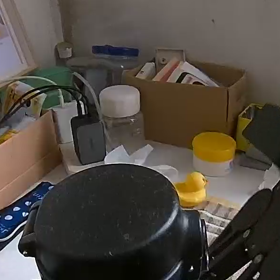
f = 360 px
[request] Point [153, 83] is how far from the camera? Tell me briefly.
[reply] That's 579 millimetres.
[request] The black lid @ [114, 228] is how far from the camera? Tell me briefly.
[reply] That's 101 millimetres.
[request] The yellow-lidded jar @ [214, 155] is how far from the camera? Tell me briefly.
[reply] That's 522 millimetres.
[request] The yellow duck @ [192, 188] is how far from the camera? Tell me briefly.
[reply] That's 459 millimetres.
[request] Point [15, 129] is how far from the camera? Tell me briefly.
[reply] That's 526 millimetres.
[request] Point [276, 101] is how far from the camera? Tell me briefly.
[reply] That's 622 millimetres.
